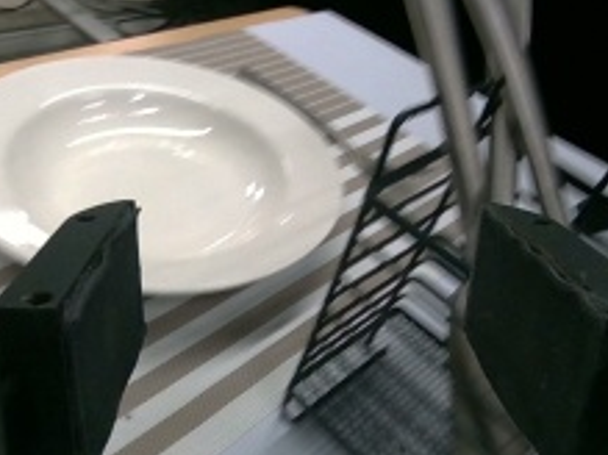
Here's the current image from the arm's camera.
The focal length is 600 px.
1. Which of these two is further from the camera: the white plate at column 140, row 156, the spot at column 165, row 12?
spot at column 165, row 12
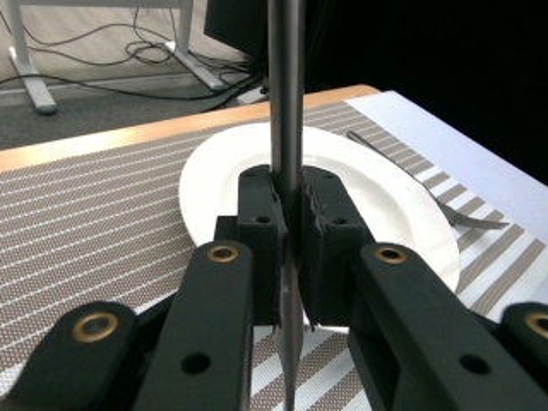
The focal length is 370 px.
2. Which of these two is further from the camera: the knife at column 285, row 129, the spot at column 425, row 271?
knife at column 285, row 129
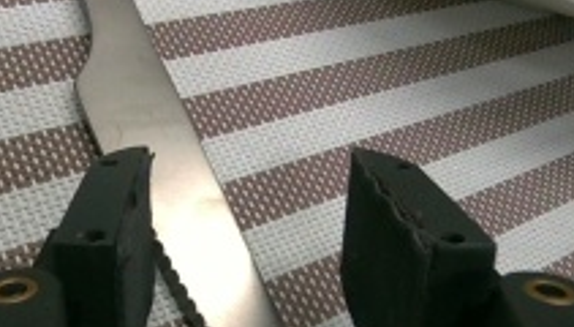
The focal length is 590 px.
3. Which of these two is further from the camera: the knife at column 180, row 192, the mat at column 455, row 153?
mat
